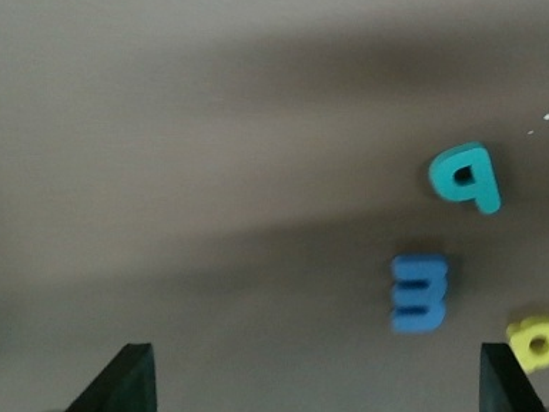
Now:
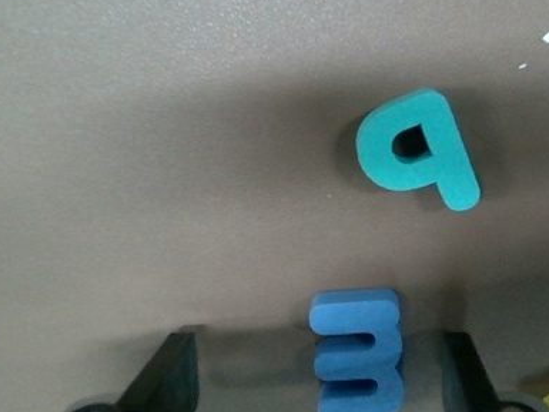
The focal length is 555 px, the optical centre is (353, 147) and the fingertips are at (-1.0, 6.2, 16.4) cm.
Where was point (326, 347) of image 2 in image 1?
[399, 287]
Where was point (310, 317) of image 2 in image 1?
[392, 269]
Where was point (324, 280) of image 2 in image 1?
[401, 247]
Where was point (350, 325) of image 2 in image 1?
[416, 276]
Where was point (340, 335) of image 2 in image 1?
[409, 281]
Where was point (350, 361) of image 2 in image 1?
[413, 296]
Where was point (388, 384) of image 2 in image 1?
[435, 309]
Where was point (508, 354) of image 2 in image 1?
[506, 293]
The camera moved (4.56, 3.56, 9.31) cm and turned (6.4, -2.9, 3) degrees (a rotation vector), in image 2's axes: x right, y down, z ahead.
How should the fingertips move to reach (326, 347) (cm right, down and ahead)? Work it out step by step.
In image 1: (399, 287)
Lens distortion: small
Corrected for the turn = (399, 287) rotated by (-6.4, 2.9, -3) degrees = (439, 353)
Disparity in x = 439 − 326 = 113 px
Pixels from centre = 439 − 353 = 86 px
Depth = (focal length × move right − pixels from centre × move ahead) / disparity = (555 × 4.56 − 86 × 9.31) / 113 = (2530.8 − 800.66) / 113 = 1730.14 / 113 = 15.3 cm
Right of the camera = (x − centre x) × depth / focal length = (326 − 353) × 15.3 / 555 = -0.7 cm
Down from the camera = (y − centre y) × depth / focal length = (347 − 147) × 15.3 / 555 = 5.5 cm
Offset = (right, down, depth) − fingertips = (-0.7, 5.5, 15.3) − (-1.0, 6.2, 16.4) = (0.3, -0.7, -1.1) cm
Is that point where the fingertips would close? yes
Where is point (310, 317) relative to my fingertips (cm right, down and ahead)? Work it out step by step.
In image 1: (392, 269)
Lens distortion: small
Corrected for the turn = (392, 269) rotated by (-6.4, 2.9, -3) degrees = (430, 334)
Disparity in x = 430 − 310 = 120 px
Pixels from centre = 430 − 353 = 77 px
Depth = (focal length × move right − pixels from centre × move ahead) / disparity = (555 × 4.56 − 77 × 9.31) / 120 = (2530.8 − 716.87) / 120 = 1813.93 / 120 = 15.1 cm
Right of the camera = (x − centre x) × depth / focal length = (310 − 353) × 15.1 / 555 = -1.2 cm
Down from the camera = (y − centre y) × depth / focal length = (317 − 147) × 15.1 / 555 = 4.6 cm
Offset = (right, down, depth) − fingertips = (-1.2, 4.6, 15.1) − (-1.0, 6.2, 16.4) = (-0.2, -1.6, -1.3) cm
Is that point where the fingertips would close? maybe
